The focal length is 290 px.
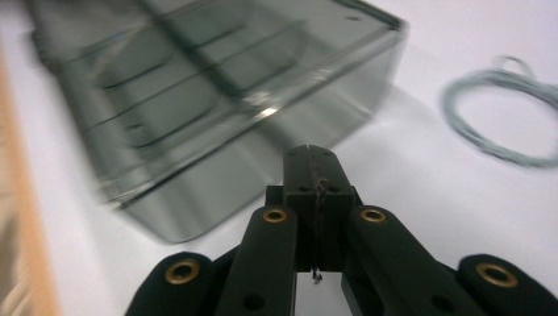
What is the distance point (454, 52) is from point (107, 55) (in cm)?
22.9

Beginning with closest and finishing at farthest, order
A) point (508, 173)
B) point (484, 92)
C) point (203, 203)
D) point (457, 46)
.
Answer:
1. point (203, 203)
2. point (508, 173)
3. point (484, 92)
4. point (457, 46)

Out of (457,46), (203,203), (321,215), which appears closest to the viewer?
(321,215)

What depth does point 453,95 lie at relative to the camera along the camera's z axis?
15.5 centimetres

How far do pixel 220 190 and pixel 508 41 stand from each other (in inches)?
7.84

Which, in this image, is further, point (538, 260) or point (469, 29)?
point (469, 29)

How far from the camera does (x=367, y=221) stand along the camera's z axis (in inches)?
2.69

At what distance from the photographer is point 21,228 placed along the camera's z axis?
0.426 ft

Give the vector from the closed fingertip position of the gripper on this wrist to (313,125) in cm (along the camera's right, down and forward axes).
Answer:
(0.6, -2.0, 0.7)

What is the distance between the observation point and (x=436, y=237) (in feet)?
0.37

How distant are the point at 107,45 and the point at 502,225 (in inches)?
10.04

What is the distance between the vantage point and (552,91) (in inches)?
5.93

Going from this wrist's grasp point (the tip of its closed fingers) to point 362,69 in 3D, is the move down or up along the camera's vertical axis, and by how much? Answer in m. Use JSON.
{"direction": "up", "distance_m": 0.041}

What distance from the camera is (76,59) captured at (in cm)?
19.7

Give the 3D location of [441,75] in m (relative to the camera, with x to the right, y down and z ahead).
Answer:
(0.094, -0.047, 0.164)

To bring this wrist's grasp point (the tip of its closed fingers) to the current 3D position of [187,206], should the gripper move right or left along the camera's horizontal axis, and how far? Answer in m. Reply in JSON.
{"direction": "left", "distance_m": 0.040}

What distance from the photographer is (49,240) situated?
124mm

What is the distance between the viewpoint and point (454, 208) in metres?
0.12

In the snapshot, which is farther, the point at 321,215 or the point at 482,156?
the point at 482,156

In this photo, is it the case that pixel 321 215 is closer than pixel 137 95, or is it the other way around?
pixel 321 215

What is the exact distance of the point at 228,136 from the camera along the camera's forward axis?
91 mm

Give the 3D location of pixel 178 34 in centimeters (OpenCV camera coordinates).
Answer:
(-7.2, -8.8, 20.5)

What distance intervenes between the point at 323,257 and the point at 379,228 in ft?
0.06

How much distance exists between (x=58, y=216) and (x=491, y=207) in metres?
0.19

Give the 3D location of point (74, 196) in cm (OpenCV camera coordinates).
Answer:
(-9.7, 1.9, 13.5)

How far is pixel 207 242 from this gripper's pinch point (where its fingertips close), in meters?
0.05

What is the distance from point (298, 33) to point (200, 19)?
3.22 inches
